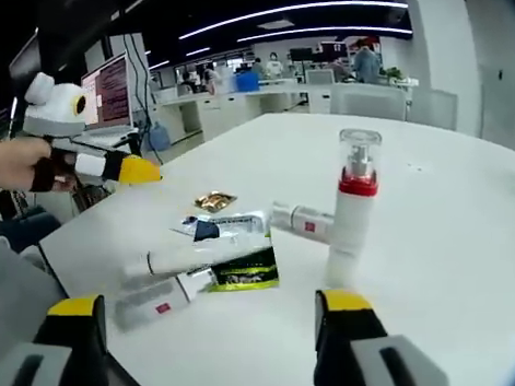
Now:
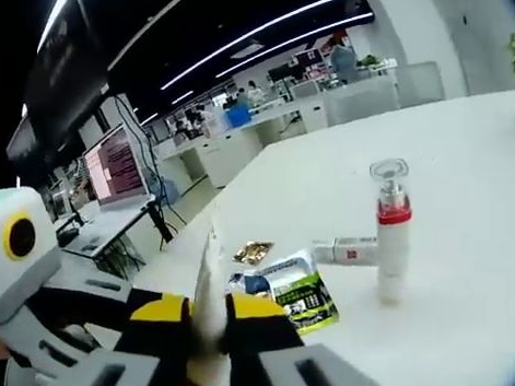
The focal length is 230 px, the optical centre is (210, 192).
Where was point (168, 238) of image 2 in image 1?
hidden
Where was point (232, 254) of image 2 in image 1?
[194, 198]
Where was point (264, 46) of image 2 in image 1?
[293, 25]
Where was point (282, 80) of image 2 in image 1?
[301, 62]
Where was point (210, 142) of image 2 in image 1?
[212, 100]
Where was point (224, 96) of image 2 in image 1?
[240, 61]
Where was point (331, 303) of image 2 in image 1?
[274, 267]
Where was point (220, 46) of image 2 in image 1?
[249, 12]
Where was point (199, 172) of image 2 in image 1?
[195, 126]
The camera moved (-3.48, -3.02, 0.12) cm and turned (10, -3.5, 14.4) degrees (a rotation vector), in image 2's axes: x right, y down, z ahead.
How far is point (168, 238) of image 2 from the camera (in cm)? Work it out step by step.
Same point in image 1: hidden, so can't triangulate
Estimated depth ≈ 84.1 cm
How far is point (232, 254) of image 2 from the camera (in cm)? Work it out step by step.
Same point in image 1: (194, 198)
Lens distortion: small
Without the rotation = (194, 198) rotated by (-10, 3.5, -14.4) degrees = (215, 240)
Shift in x = 215 − 232 = -17 px
Pixels from centre = 215 − 210 = 5 px
Depth = (focal length × move right − pixels from centre × move ahead) / shift = (230 × (-3.48) − 5 × 0.12) / (-17) = (-800.4 − 0.6) / (-17) = -801 / (-17) = 47.1 cm
